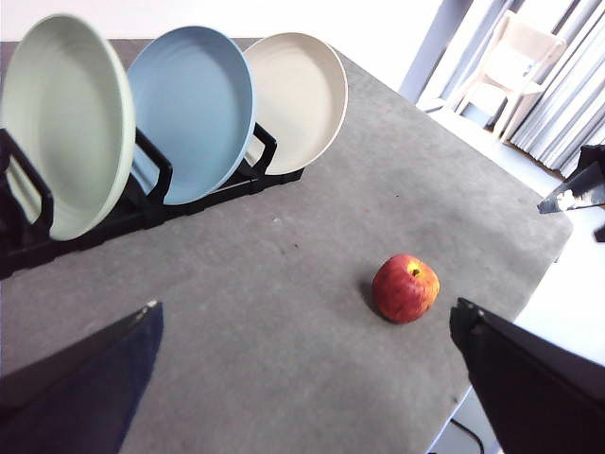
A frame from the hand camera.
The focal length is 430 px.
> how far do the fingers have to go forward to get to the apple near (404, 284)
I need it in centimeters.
30.1 cm
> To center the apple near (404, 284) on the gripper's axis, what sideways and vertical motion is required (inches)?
right by 4.0 in, down by 5.9 in
